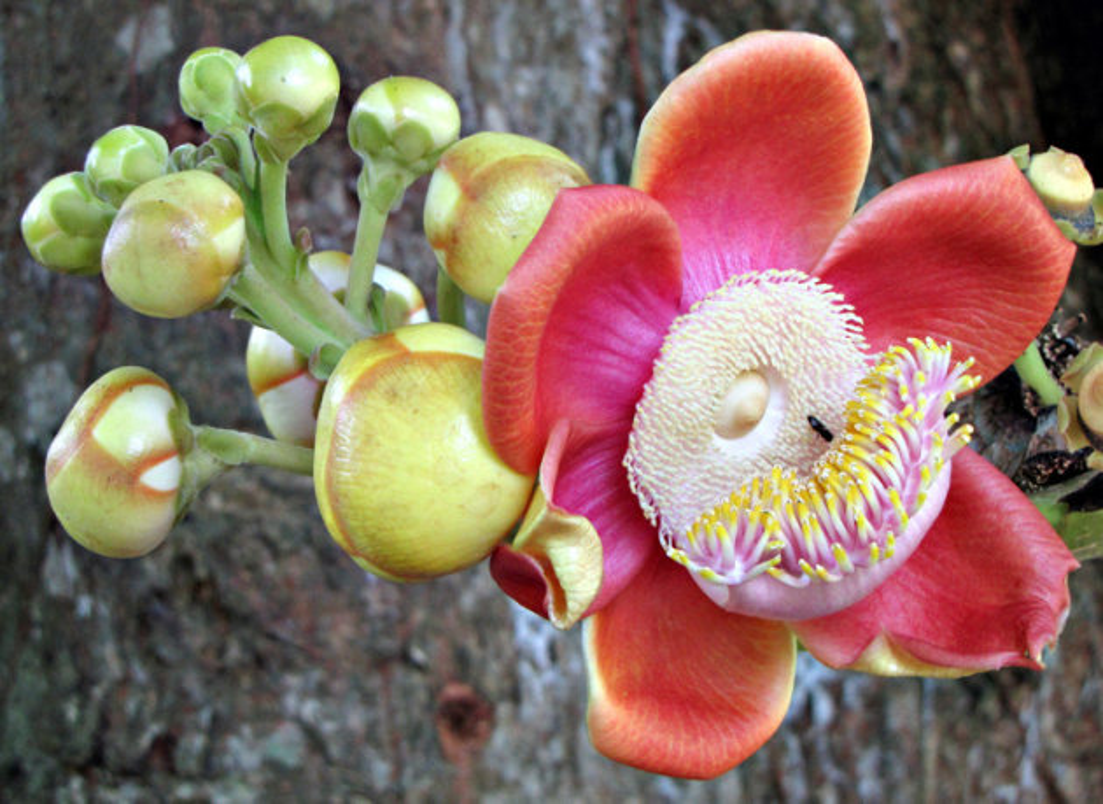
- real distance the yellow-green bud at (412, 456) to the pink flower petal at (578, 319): 2.8 centimeters
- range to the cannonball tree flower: 20.0 centimeters
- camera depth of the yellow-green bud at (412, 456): 17.6 centimeters
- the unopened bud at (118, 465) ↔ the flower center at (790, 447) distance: 8.4 centimeters
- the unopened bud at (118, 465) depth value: 19.0 centimeters
